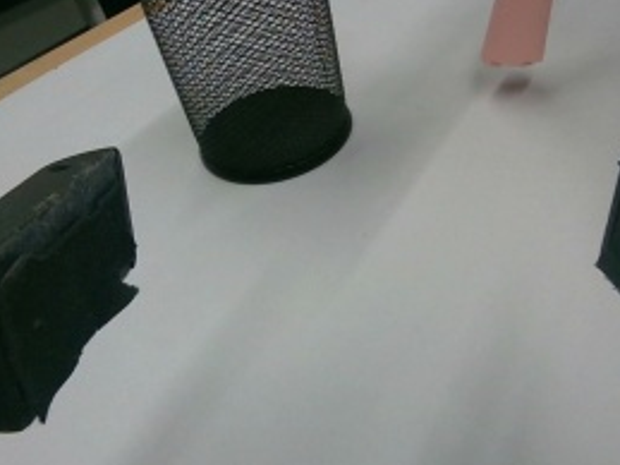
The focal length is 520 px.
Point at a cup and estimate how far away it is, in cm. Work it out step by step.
Pixel: (242, 51)
Endpoints: (167, 62), (333, 40)
Size in the image = sqrt((333 - 167)^2 + (62 - 40)^2) = 167 px
True size ≈ 7.4 cm
Distance from the camera = focal length * true size / size in the image = 520 * 7.4 / 167 = 23.0 cm
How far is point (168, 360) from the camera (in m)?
0.18
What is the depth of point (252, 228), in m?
0.23
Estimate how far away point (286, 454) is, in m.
0.15
